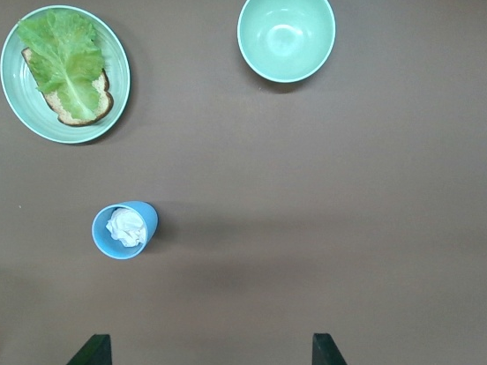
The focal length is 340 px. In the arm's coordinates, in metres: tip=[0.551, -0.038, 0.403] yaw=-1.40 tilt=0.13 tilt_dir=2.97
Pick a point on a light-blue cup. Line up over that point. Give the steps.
Light-blue cup: pixel (113, 248)
Going straight down, the gripper lands at: (239, 198)
Offset right in the picture ≈ -0.185 m
Offset up in the picture ≈ -0.058 m
Picture right, in the arm's axes = (cos(yaw), sin(yaw)) = (cos(-1.40), sin(-1.40)) = (0.170, -0.985)
Picture up, in the arm's axes = (-sin(yaw), cos(yaw)) = (0.985, 0.170)
Move = offset right × picture right + offset up × picture up = -0.185 × (0.170, -0.985) + (-0.058) × (0.985, 0.170) = (-0.089, 0.172) m
Goal = tip + move = (0.551, -0.038) + (-0.089, 0.172) = (0.462, 0.134) m
Distance to move = √((-0.089)² + 0.172²) = 0.194 m
Lined up before moving (within 0.02 m)? 0.194 ≥ 0.02, so no
